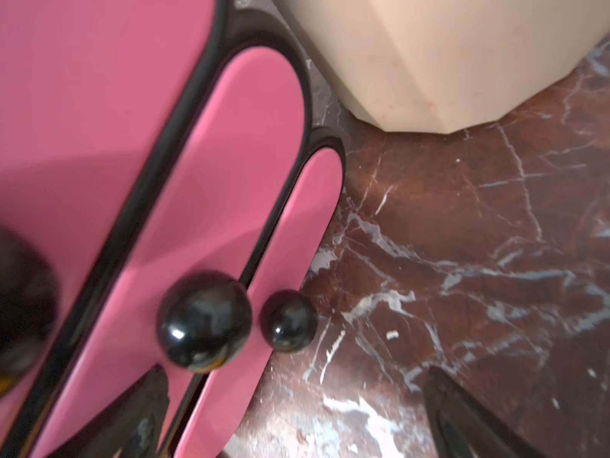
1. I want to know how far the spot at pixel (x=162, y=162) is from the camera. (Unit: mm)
70
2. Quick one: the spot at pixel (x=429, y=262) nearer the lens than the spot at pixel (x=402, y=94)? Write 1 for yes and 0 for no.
0
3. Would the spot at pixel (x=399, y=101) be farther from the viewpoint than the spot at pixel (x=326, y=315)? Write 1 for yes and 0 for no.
0
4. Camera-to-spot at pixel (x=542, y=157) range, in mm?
141
